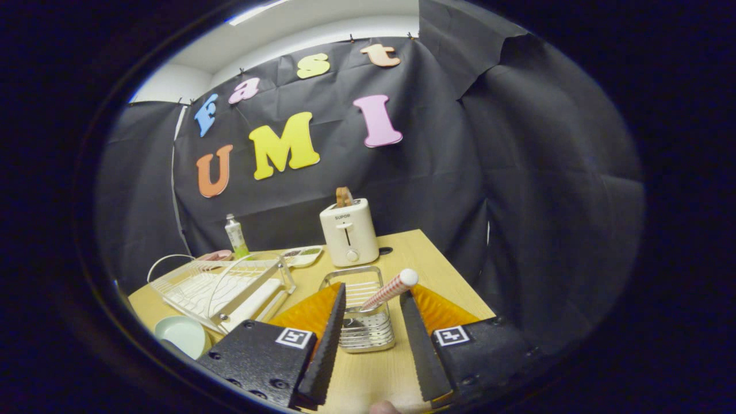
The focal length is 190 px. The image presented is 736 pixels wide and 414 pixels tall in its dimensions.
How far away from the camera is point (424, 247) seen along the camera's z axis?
1.618ft

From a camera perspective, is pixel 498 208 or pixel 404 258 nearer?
pixel 404 258

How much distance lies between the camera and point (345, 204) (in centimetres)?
49.4

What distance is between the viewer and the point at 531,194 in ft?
1.440

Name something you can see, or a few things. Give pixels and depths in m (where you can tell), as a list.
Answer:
- wooden table [368, 374]
- small tray [302, 256]: 0.540 m
- basket [362, 317]
- spoon [388, 292]
- bottle [236, 236]: 0.522 m
- pale plate [183, 334]

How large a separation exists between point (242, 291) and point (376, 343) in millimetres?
213

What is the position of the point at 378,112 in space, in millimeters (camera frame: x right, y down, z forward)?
(20, -496, 701)

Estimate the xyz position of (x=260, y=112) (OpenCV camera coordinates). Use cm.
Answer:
(-58.5, -58.7, 68.3)

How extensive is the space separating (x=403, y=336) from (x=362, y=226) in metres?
0.288

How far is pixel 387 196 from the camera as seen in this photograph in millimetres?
754

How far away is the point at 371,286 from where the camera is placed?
0.342 meters

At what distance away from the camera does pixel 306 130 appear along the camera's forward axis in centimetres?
71.0

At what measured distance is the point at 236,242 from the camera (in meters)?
0.522

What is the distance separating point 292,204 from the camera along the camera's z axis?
2.463ft

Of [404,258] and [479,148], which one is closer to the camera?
[404,258]

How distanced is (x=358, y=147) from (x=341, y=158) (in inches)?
3.41

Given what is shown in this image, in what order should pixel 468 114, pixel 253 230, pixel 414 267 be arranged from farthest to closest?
pixel 253 230 > pixel 468 114 > pixel 414 267

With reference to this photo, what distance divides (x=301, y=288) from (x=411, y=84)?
1.009 m
